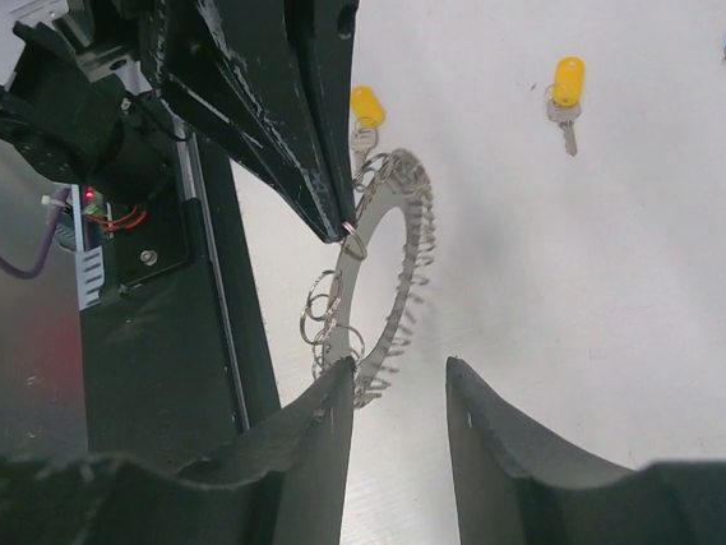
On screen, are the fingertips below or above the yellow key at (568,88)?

Below

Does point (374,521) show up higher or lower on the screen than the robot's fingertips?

Lower

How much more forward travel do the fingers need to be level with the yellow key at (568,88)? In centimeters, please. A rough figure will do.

Roughly 31 centimetres

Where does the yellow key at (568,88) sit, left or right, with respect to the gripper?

Right

